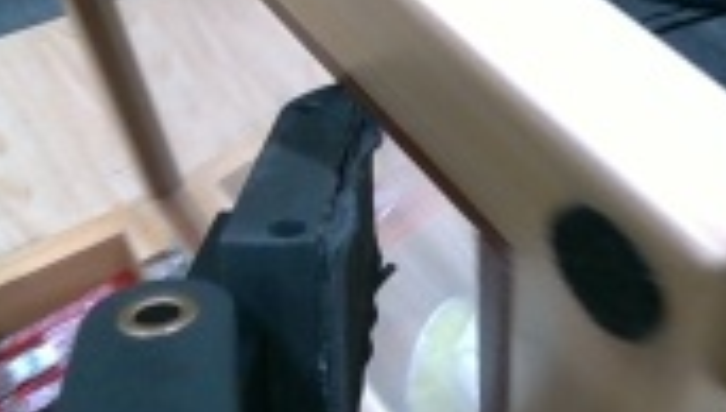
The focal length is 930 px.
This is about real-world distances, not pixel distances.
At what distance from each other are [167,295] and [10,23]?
160.7cm

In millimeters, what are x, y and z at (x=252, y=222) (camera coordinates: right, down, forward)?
(-9, 1, 80)

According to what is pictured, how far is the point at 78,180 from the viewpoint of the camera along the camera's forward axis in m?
0.462

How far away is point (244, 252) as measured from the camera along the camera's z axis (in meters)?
0.077

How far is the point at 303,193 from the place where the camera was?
0.083 metres

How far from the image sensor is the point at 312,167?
87 millimetres

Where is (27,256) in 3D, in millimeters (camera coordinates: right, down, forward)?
(-116, 16, 339)

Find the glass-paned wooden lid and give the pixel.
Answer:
(405, 31)

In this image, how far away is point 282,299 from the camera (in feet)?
0.254

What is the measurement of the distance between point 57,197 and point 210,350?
1.339ft

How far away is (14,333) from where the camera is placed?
34.5 centimetres

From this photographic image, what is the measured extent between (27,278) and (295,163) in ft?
0.894

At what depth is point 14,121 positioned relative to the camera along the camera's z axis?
1.599ft

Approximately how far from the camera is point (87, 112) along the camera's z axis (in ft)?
1.616
